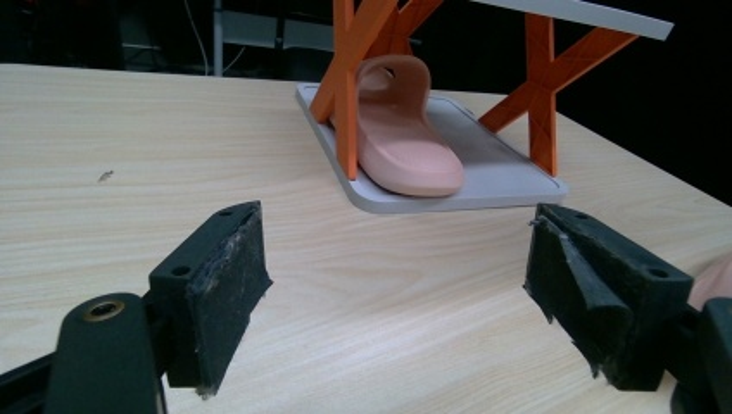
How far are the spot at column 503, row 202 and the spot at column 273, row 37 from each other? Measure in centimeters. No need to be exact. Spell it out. one hundred eighty centimetres
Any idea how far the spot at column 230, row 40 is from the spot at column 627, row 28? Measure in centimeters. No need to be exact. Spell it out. one hundred eighty-nine centimetres
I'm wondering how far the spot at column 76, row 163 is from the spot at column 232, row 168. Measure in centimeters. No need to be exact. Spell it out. eleven centimetres
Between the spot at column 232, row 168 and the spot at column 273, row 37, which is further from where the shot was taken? the spot at column 273, row 37
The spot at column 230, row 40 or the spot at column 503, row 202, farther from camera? the spot at column 230, row 40
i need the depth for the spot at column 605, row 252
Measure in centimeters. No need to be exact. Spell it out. seven centimetres
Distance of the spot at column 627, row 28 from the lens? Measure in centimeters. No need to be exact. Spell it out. twenty-eight centimetres
